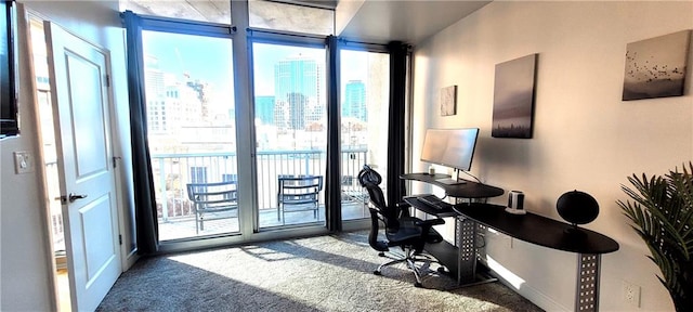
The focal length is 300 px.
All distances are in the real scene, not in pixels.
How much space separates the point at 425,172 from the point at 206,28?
2932 millimetres

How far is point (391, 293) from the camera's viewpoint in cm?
241

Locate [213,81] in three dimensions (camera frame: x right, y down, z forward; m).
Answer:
(-1.45, -0.81, 3.26)

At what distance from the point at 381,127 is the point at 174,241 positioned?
9.15 feet

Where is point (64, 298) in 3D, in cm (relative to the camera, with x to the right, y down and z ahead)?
(-220, 111, 233)

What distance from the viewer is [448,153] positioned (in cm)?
283

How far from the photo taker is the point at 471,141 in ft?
8.31

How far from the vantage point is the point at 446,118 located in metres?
3.26

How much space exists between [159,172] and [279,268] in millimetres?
2096

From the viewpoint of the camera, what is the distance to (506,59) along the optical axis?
8.00 feet

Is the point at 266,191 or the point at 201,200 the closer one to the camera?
the point at 201,200

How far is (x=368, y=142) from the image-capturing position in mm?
4113

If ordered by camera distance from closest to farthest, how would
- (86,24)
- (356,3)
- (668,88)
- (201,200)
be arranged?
(668,88)
(86,24)
(356,3)
(201,200)

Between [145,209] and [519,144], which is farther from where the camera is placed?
[145,209]

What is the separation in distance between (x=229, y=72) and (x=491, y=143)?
2.76m

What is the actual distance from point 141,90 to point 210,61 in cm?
73

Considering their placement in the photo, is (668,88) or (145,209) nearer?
(668,88)

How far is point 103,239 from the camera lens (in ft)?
7.75

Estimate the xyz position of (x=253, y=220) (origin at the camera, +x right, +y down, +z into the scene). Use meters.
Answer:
(-1.07, 0.75, 3.46)

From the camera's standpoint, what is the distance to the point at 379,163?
13.5 feet

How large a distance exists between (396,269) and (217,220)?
7.83ft

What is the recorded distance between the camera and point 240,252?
3197 mm

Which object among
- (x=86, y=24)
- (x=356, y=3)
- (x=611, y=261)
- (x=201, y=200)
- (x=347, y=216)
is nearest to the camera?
(x=611, y=261)
